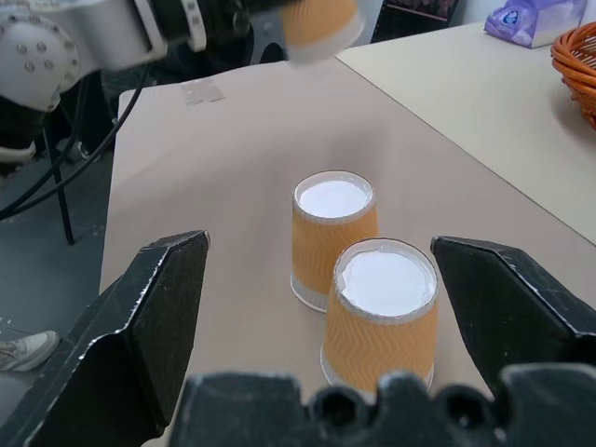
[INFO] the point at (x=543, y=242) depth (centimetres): 29.9
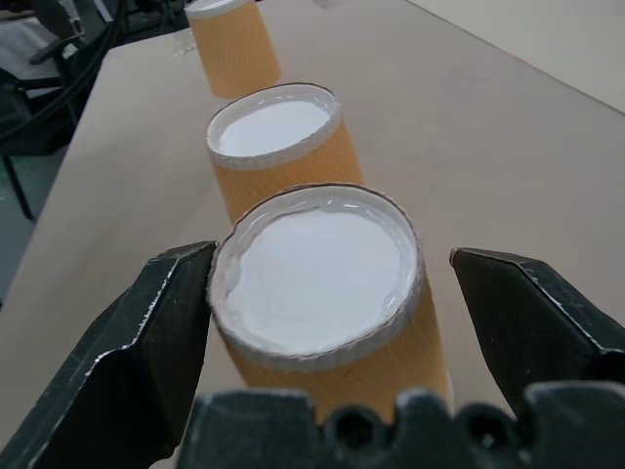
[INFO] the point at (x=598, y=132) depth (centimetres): 22.4
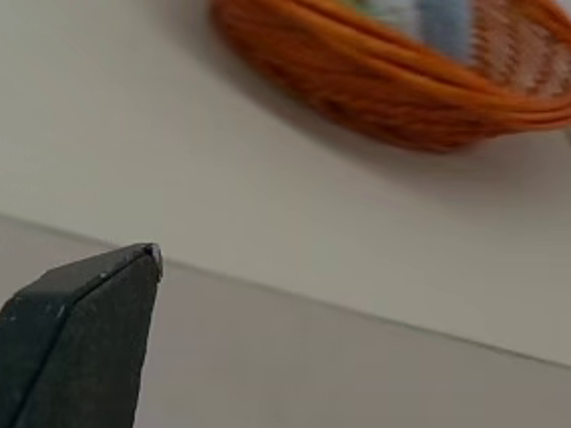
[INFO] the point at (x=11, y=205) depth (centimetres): 29.3
